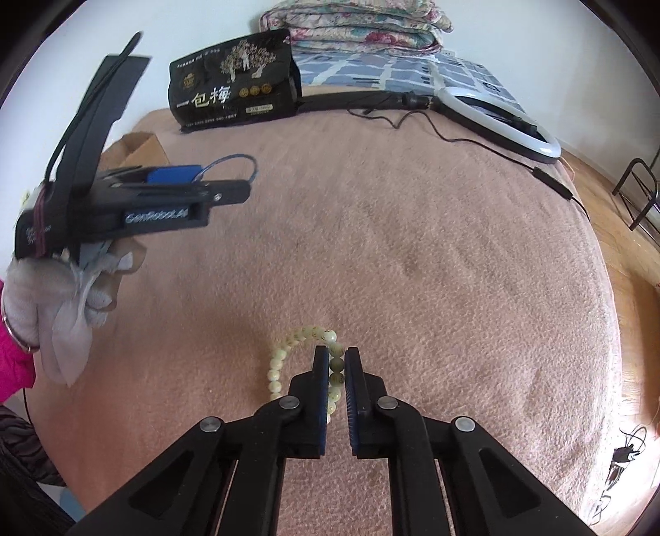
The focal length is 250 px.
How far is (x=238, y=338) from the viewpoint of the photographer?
163mm

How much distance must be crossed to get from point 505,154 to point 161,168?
1.362ft

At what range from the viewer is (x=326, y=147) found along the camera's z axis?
26.7 cm

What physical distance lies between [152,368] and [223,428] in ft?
0.461

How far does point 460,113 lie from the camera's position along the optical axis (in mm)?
283

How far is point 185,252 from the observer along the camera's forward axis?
204 millimetres

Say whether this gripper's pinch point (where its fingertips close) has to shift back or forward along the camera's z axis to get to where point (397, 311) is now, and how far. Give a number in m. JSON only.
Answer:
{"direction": "forward", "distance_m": 0.036}

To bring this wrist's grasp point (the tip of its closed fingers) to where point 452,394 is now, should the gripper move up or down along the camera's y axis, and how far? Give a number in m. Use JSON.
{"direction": "down", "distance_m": 0.032}

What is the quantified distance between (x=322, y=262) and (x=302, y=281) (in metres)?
0.021

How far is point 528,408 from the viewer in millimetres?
123

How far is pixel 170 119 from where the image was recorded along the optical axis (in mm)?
408

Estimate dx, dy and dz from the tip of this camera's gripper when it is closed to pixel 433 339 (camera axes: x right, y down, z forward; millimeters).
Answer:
(65, -2, 25)

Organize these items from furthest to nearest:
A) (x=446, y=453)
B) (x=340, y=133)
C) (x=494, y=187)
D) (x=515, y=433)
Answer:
(x=340, y=133)
(x=494, y=187)
(x=515, y=433)
(x=446, y=453)

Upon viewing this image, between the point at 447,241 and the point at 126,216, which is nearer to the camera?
the point at 126,216

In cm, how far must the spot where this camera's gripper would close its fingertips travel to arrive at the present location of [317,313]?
4.5

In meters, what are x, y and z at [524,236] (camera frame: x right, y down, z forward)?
(0.186, -0.048, 0.190)

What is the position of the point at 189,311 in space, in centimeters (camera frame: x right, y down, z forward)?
(-11.1, 2.0, 17.5)

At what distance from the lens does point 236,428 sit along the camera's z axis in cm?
6.8

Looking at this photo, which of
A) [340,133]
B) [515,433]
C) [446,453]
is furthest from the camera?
[340,133]

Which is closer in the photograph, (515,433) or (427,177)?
(515,433)

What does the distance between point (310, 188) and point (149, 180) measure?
0.499ft

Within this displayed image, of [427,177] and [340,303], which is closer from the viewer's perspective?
[340,303]

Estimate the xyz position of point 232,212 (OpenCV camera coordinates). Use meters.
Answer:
(-0.096, -0.071, 0.223)

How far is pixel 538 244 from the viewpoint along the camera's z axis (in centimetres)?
18.5

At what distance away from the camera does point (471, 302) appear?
16.4 cm

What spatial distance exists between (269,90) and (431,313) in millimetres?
372

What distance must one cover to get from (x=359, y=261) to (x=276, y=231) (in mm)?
75
